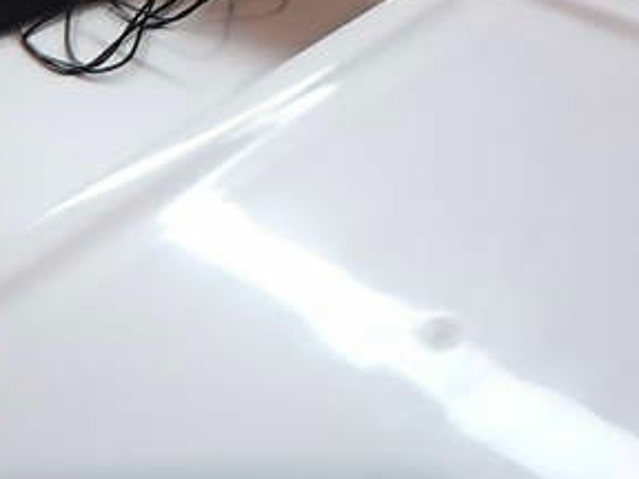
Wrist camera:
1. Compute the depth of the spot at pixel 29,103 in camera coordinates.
641 millimetres.
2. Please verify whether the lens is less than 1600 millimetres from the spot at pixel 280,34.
Yes.
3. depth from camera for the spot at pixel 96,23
702 millimetres.
